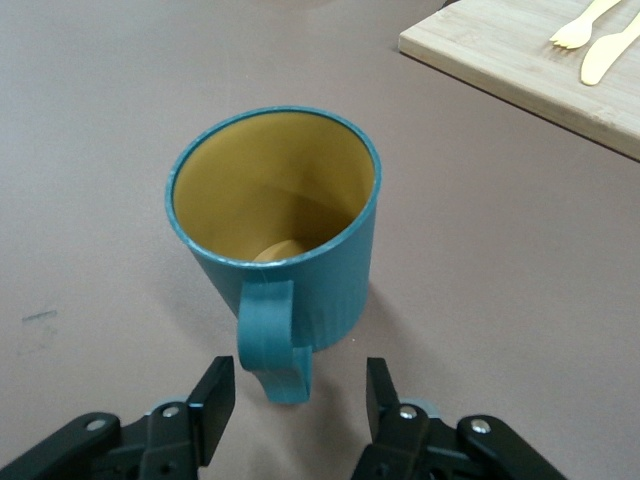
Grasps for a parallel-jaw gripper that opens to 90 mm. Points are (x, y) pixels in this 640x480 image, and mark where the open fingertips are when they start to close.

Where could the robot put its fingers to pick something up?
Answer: [[192, 297], [396, 216]]

